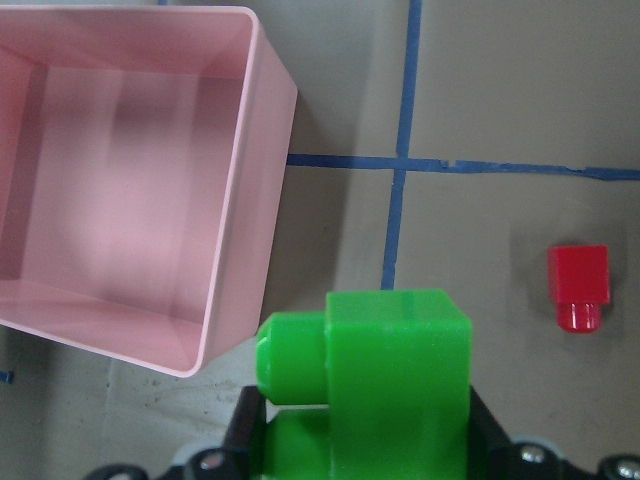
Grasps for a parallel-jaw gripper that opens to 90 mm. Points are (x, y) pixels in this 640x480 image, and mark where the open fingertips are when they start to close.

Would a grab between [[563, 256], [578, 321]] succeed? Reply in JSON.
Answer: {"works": false, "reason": "too_narrow"}

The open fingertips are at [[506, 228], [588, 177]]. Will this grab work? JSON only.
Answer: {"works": false, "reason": "misses"}

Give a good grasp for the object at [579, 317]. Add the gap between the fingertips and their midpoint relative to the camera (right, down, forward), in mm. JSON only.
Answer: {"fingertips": [[531, 288], [615, 288]], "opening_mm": 53, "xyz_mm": [174, 33, 322]}

